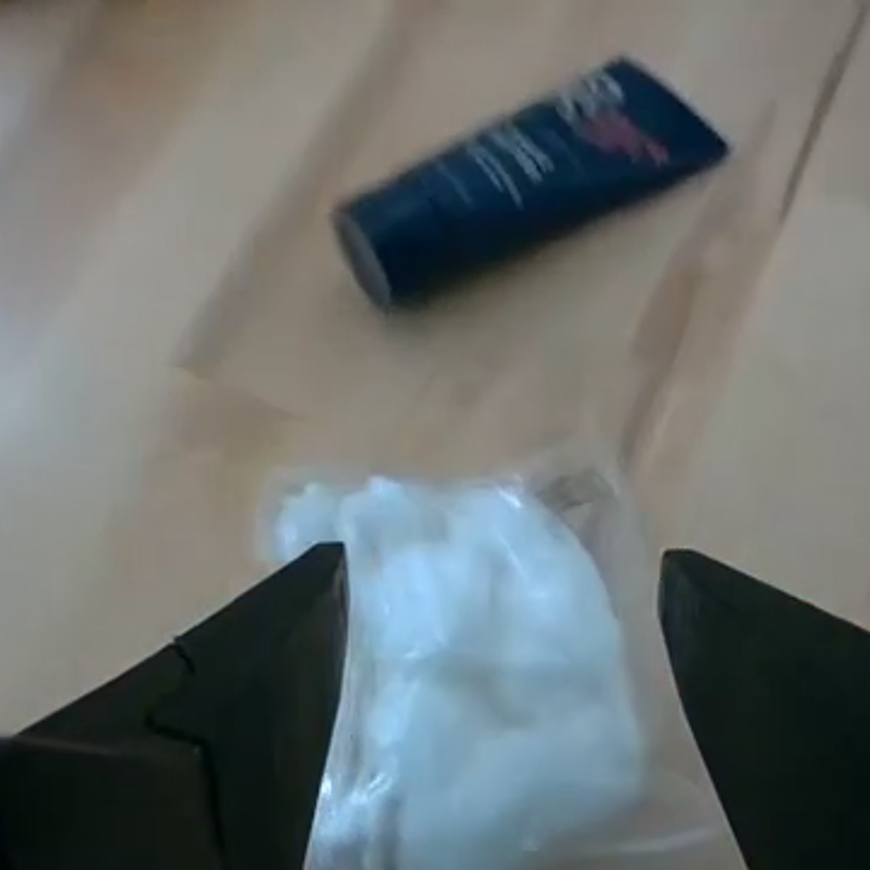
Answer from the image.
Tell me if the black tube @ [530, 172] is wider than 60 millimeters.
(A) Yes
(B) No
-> (B)
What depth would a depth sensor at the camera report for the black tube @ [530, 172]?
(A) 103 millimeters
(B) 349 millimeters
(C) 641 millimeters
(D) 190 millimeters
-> (D)
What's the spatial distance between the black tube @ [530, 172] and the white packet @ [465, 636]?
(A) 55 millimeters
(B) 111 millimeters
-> (B)
